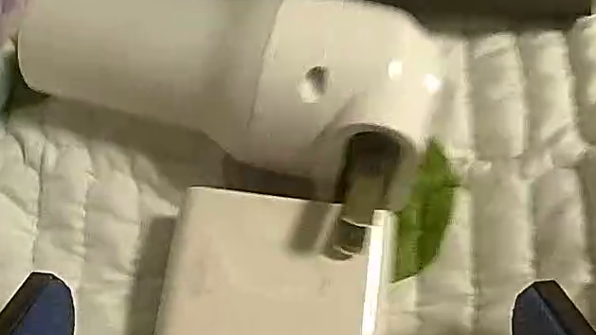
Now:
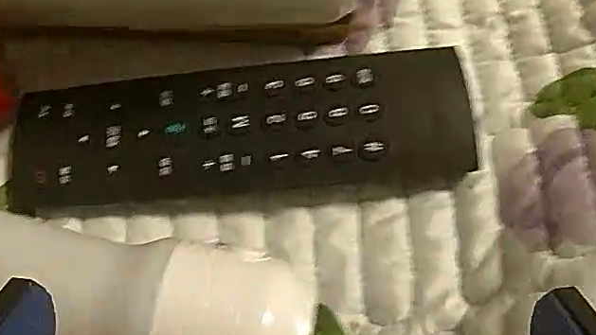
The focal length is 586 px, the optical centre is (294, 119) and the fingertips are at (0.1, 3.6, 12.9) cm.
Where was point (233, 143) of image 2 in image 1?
out of view
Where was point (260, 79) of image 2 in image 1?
out of view
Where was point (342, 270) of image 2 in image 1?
[449, 101]
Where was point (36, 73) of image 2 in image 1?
out of view
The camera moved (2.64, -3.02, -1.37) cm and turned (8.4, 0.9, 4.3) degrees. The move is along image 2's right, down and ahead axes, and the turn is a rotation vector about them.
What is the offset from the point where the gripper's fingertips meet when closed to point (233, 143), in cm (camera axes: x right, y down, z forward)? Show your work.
Match in image 1: out of view, so can't triangulate
Depth ≈ 17.4 cm
Right of the camera = (x - centre x) * depth / focal length = (233 - 294) * 17.4 / 586 = -1.8 cm
Down from the camera = (y - centre y) * depth / focal length = (143 - 119) * 17.4 / 586 = 0.7 cm
Offset = (right, down, depth) - fingertips = (-1.8, 0.7, 17.4) - (0.1, 3.6, 12.9) = (-1.9, -2.9, 4.5) cm
Between the fingers? no
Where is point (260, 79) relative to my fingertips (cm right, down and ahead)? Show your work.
Match in image 1: out of view, so can't triangulate
Depth ≈ 18.1 cm
Right of the camera = (x - centre x) * depth / focal length = (260 - 294) * 18.1 / 586 = -1.1 cm
Down from the camera = (y - centre y) * depth / focal length = (79 - 119) * 18.1 / 586 = -1.2 cm
Offset = (right, down, depth) - fingertips = (-1.1, -1.2, 18.1) - (0.1, 3.6, 12.9) = (-1.2, -4.8, 5.2) cm
Between the fingers? no
